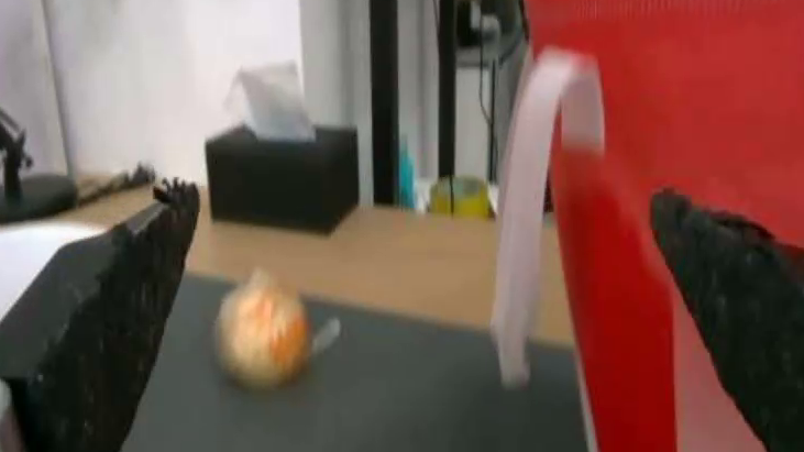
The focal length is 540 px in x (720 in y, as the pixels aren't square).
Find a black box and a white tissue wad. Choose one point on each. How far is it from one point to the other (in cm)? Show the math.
Black box: pixel (266, 183), depth ≈ 78.8 cm
White tissue wad: pixel (266, 100), depth ≈ 78.0 cm
Gap across the image ≈ 8.9 cm
Depth gap = 78.8 - 78.0 = 0.8 cm
Straight-line distance = √(gap across the image² + depth gap²) = √(8.9² + 0.8²) = 8.9 cm
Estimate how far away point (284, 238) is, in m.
0.776
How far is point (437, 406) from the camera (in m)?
0.471
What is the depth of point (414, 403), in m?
0.475
